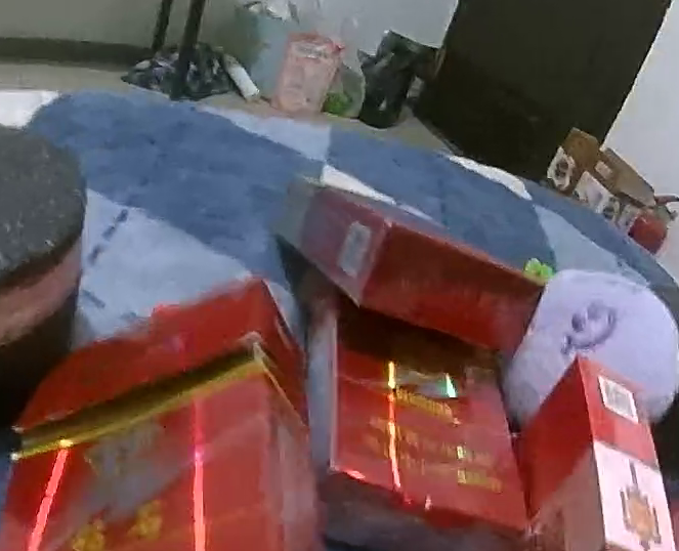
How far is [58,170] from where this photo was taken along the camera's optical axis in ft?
0.421

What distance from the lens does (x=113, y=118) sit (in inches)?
9.88

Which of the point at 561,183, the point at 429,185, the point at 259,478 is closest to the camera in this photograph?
the point at 259,478

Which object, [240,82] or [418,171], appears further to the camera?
[240,82]

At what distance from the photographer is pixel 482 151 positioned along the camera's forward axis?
2.045m

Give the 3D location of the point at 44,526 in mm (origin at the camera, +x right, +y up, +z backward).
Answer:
(-47, -40, -89)

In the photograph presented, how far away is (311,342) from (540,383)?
6.7 cm

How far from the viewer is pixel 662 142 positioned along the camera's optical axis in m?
1.459

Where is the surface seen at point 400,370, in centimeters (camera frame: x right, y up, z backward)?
(1.6, -2.4, -16.1)

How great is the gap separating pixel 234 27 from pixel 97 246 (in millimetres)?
1799

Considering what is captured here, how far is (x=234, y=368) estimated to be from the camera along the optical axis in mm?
106

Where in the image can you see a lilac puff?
(595, 349)

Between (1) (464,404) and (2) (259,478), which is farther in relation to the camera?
(1) (464,404)

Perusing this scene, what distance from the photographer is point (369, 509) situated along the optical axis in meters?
0.130

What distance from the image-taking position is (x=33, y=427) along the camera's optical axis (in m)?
0.112

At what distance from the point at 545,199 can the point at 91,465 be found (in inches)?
13.40

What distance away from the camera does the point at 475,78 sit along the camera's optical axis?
2.062 metres

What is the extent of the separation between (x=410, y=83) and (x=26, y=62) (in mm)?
1205
